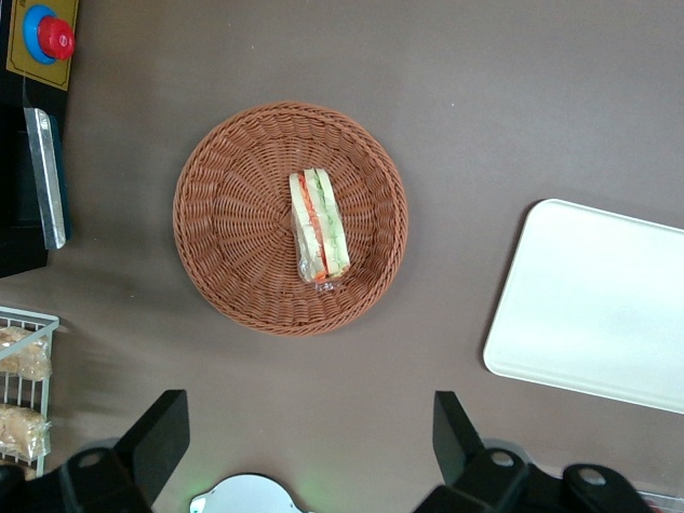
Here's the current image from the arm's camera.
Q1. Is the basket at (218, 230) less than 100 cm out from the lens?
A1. Yes

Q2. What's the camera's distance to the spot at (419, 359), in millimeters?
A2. Close to 618 mm.

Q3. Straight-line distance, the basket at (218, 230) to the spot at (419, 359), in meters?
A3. Roughly 0.343 m.

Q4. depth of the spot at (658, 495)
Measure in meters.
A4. Somewhere near 0.662 m.

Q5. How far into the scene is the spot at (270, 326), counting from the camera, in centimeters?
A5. Roughly 54.8 cm from the viewpoint.

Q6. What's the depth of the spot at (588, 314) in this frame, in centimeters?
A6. 60.1 cm, roughly.

